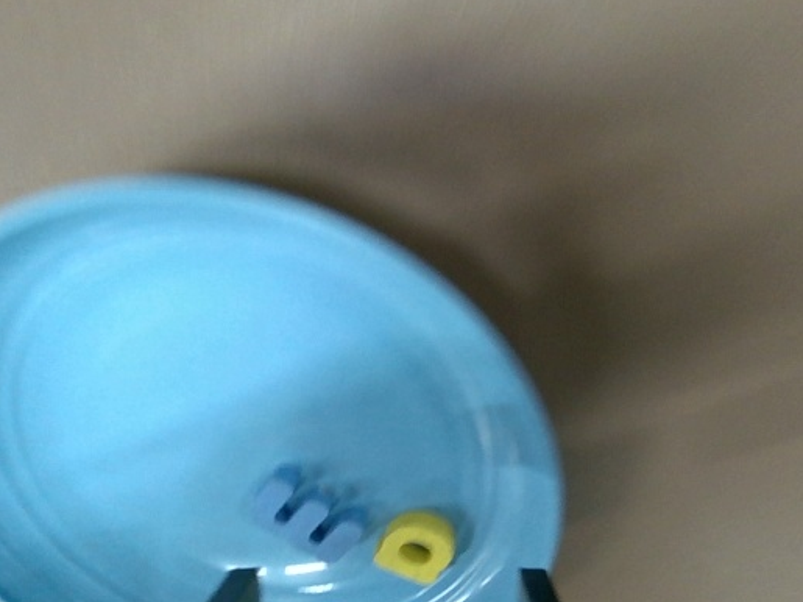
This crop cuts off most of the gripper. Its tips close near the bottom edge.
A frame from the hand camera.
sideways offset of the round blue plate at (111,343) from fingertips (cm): 8.2 left
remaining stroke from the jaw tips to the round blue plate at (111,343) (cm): 1.7
